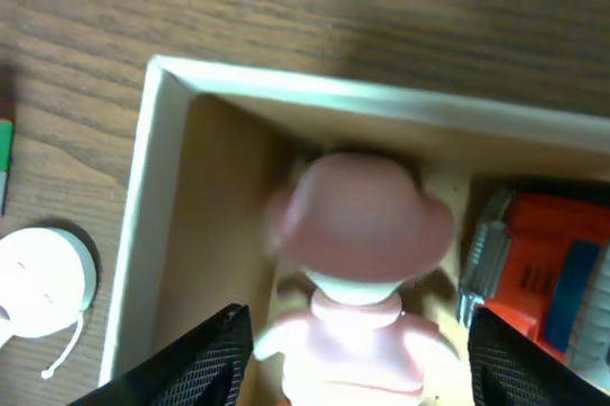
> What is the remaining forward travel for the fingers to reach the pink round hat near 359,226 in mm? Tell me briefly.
29 mm forward.
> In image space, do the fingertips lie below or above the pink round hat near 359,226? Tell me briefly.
The fingertips appear below the pink round hat near 359,226 in the photo.
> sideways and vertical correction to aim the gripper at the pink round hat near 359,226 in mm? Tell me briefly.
Move the gripper 1 mm right and 17 mm up.
